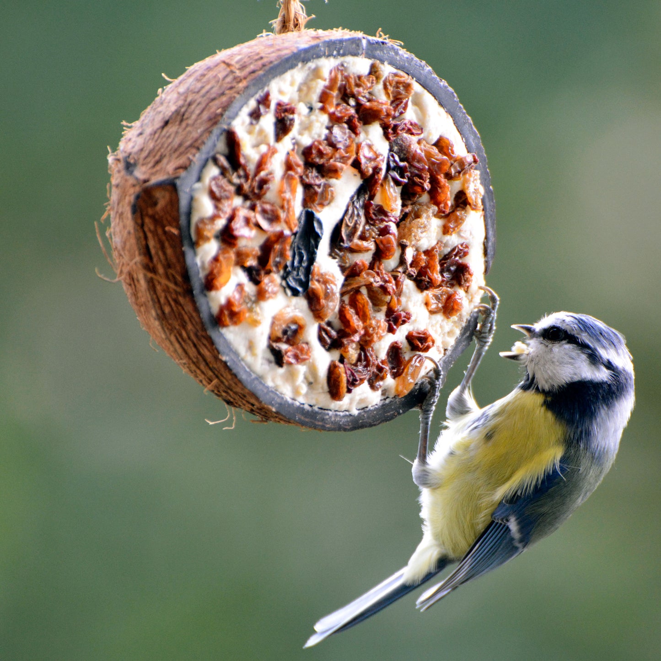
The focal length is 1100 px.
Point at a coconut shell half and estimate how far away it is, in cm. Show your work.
Position in the image: (169, 199)
Opposite edges: (212, 390), (261, 37)
Span in the image = sqrt((261 - 212)^2 + (390 - 37)^2) = 356 px
Real span ≈ 8.8 cm
Depth = focal length * real span / span in the image = 1100 * 8.8 / 356 = 27.2 cm
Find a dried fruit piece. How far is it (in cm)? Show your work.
Position in the image: (303, 253)
Opposite edges: (293, 295), (313, 212)
Span in the image = sqrt((313 - 293)^2 + (295 - 212)^2) = 85 px
Real span ≈ 2.2 cm
Depth = focal length * real span / span in the image = 1100 * 2.2 / 85 = 28.5 cm
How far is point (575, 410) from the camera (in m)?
0.35
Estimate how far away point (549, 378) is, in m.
0.35
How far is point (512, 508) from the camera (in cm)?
35.3
